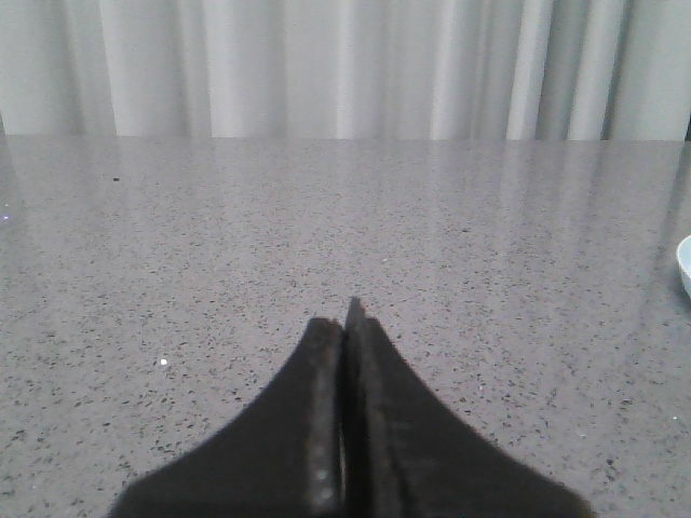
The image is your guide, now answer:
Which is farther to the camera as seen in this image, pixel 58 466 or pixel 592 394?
pixel 592 394

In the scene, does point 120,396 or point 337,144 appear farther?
point 337,144

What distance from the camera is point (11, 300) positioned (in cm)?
31.8

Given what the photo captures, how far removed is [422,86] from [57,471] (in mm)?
646

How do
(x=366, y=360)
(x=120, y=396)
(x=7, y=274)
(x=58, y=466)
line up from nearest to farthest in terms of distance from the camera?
(x=366, y=360) < (x=58, y=466) < (x=120, y=396) < (x=7, y=274)

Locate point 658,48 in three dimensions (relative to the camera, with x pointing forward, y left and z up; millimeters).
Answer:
(710, -415, 249)

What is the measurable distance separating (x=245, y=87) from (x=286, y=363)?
671 millimetres

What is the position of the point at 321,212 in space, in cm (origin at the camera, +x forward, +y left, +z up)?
(46.2, 2.2, 2.0)

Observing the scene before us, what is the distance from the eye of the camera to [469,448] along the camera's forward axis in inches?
2.75

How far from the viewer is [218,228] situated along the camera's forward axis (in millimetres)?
426

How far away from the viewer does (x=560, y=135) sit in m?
0.75

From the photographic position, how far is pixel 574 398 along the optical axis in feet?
0.77

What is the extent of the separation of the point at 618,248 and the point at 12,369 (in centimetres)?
38.4

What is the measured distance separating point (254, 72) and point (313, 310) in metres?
0.49

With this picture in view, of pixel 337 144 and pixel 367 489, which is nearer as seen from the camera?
pixel 367 489

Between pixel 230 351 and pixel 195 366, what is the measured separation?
0.061 feet

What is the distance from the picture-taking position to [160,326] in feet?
0.95

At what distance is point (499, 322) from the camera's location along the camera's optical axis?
29.5 cm

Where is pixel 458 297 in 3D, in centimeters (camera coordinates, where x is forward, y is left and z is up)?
(32.1, -6.8, -3.8)

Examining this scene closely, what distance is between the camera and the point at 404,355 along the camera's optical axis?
0.27m

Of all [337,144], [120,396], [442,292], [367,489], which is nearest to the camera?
[367,489]

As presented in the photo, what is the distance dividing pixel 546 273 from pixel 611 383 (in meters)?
0.11

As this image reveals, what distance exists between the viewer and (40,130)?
0.74 m
